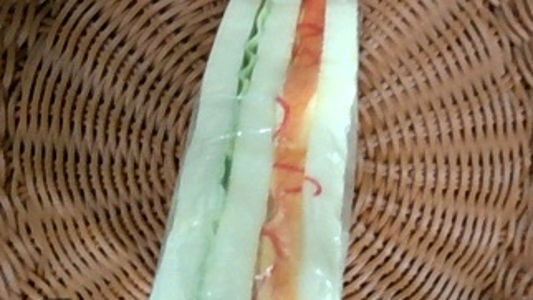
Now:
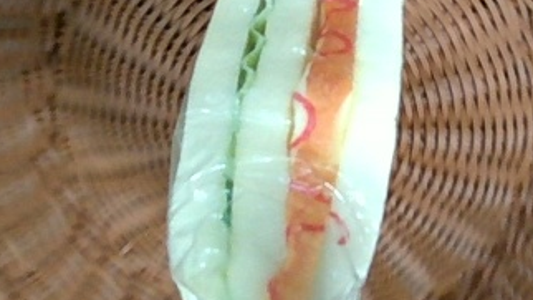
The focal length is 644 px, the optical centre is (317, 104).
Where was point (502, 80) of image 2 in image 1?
[487, 114]
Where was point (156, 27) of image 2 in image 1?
[128, 60]
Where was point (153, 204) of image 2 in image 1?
[114, 256]
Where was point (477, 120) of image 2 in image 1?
[462, 155]
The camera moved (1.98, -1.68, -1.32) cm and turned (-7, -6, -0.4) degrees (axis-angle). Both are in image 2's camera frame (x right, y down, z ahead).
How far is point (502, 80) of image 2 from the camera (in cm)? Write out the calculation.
Match in image 1: (487, 114)
Lens distortion: small
Without the rotation = (487, 114) rotated by (7, 6, 0.4) degrees = (563, 35)
Disparity in x = 563 - 502 = 61 px
Pixels from centre = 563 - 317 = 246 px
Depth = (focal length * move right - pixels from centre * move ahead) / disparity = (644 * 1.98 - 246 * (-1.32)) / 61 = (1275.12 - (-324.72)) / 61 = 1599.84 / 61 = 26.2 cm
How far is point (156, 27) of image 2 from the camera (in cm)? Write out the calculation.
Match in image 1: (128, 60)
Lens distortion: small
Without the rotation = (128, 60) rotated by (7, 6, 0.4) degrees = (198, -19)
Disparity in y = -19 - 27 = -46 px
Pixels from centre = -19 - 104 = -123 px
Depth = (focal length * move down - pixels from centre * move ahead) / disparity = (644 * (-1.68) - (-123) * (-1.32)) / (-46) = (-1081.92 - 162.36) / (-46) = -1244.28 / (-46) = 27.0 cm
